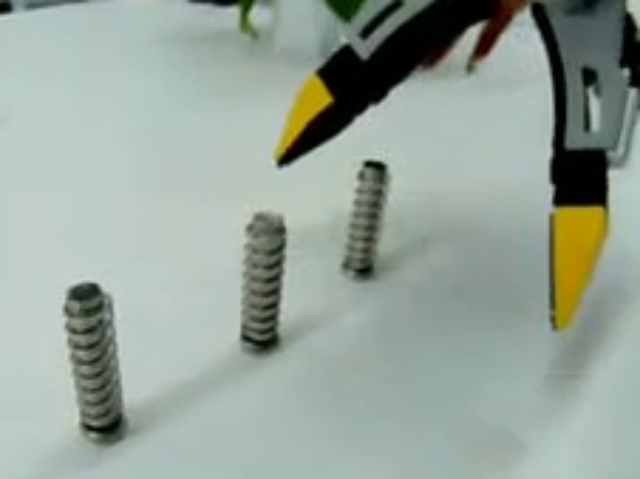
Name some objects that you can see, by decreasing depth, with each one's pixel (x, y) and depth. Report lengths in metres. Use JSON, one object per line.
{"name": "metal spring", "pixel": [372, 177], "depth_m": 0.273}
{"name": "metal spring", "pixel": [261, 301], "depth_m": 0.237}
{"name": "metal spring", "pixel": [89, 313], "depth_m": 0.171}

